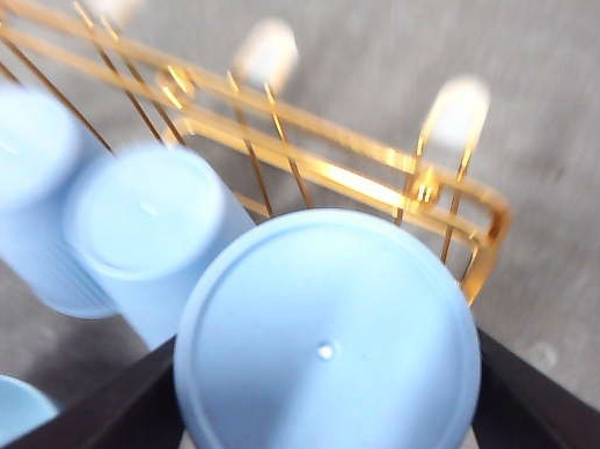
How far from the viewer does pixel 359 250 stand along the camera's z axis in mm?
99

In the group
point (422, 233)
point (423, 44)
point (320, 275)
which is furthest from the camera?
point (423, 44)

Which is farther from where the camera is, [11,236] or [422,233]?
[422,233]

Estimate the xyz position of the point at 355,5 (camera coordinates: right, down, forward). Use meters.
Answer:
(0.042, -0.166, 0.392)

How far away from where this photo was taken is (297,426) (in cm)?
9.2

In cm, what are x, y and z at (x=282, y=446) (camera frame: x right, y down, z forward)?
(-0.3, 3.8, 9.1)

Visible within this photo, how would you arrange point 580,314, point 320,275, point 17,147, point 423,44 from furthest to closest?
point 423,44, point 580,314, point 17,147, point 320,275

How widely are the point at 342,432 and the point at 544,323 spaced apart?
0.777 feet

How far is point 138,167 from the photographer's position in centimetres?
20.2

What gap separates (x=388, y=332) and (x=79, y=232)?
0.451 feet

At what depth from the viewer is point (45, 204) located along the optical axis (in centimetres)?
20.9

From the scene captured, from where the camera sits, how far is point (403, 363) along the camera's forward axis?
0.307 feet

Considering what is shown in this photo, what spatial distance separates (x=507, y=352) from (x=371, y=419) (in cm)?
3.4

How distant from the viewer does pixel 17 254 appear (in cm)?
23.4

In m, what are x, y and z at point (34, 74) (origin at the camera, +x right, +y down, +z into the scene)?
(-0.209, -0.118, 0.423)

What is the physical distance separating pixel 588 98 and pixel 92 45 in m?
0.368

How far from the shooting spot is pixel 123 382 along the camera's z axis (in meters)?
0.097

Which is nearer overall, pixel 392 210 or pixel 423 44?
pixel 392 210

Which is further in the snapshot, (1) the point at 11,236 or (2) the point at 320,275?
(1) the point at 11,236

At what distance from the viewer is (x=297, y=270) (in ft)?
0.326

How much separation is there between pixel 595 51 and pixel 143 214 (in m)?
0.317

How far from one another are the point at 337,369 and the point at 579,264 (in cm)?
25.4

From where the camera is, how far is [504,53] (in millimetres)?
355
